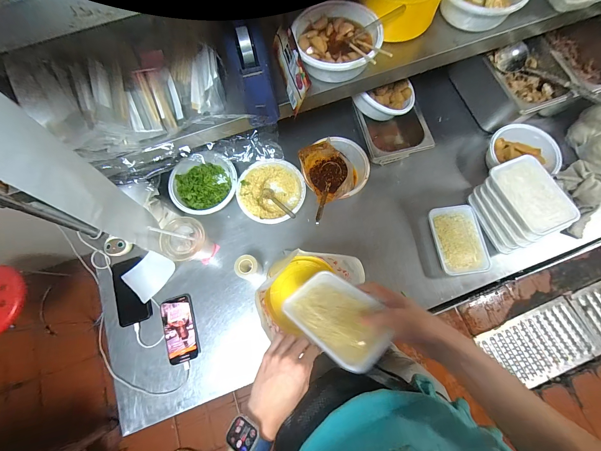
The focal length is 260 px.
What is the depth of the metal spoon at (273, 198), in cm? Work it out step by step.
Edge pixels: (262, 190), (295, 215)
Physical size parallel to the image plane ~ 10.4 cm
Size in pixels = sqrt((295 - 262)**2 + (215 - 190)**2) = 41 px
Depth = focal length * physical size / size in pixels = 260 * 10.4 / 41 = 66.0 cm
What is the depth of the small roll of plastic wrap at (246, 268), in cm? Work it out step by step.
Edge pixels: (233, 268), (262, 268)
Physical size parallel to the image plane ~ 6.6 cm
Size in pixels = 262 - 233 = 29 px
Depth = focal length * physical size / size in pixels = 260 * 6.6 / 29 = 59.2 cm
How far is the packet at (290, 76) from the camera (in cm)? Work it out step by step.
Edge pixels: (280, 26), (302, 103)
Physical size parallel to the image plane ~ 15.0 cm
Size in pixels = sqrt((302 - 280)**2 + (103 - 26)**2) = 80 px
Depth = focal length * physical size / size in pixels = 260 * 15.0 / 80 = 48.8 cm
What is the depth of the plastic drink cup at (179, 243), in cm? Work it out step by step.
Edge pixels: (148, 227), (219, 249)
Physical size parallel to the image plane ~ 17.3 cm
Size in pixels = sqrt((219 - 148)**2 + (249 - 227)**2) = 74 px
Depth = focal length * physical size / size in pixels = 260 * 17.3 / 74 = 60.8 cm
